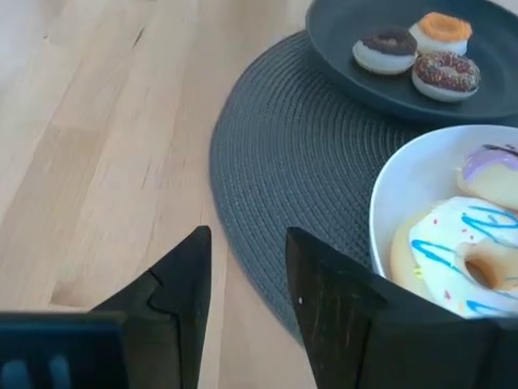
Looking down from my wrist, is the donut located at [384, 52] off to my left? no
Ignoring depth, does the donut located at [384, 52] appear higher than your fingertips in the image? Yes.
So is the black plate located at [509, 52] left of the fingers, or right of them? Right.
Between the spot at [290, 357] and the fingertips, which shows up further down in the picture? In the picture, the spot at [290, 357] appears further down.
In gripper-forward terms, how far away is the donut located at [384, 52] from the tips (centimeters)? Roughly 20.0 cm ahead of the tips.
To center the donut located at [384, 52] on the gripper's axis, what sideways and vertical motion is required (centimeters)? It's 12.2 cm right and 6.5 cm up.
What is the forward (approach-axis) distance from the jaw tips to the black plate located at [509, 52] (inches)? 8.6 in from the fingertips.
